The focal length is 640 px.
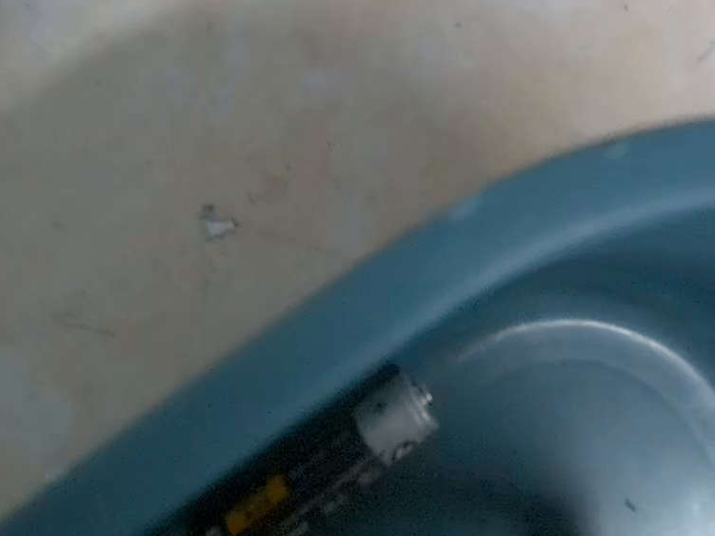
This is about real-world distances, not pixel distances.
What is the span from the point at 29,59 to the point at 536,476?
104 millimetres

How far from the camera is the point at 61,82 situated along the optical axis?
4.40 inches

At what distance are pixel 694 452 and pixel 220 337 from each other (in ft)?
0.264

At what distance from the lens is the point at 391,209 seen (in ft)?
0.350

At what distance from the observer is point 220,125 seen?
0.358ft

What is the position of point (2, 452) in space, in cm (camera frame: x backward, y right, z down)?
(-11.3, -5.5, 2.7)

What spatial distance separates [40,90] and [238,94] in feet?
0.103

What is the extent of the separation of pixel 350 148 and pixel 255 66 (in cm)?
2.0

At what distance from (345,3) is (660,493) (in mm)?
93

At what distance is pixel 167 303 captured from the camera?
0.362 ft

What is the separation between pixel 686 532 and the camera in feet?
0.331

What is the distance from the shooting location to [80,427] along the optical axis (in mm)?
112

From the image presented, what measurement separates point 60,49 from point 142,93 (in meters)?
0.015

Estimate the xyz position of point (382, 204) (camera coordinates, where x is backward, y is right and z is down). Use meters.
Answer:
(-0.107, 0.005, -0.010)

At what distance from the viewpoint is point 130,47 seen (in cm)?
11.1

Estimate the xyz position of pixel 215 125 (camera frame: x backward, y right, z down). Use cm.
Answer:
(-10.9, -2.2, -2.2)

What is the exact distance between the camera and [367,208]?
0.107 meters

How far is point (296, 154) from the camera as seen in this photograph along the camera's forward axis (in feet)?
0.355
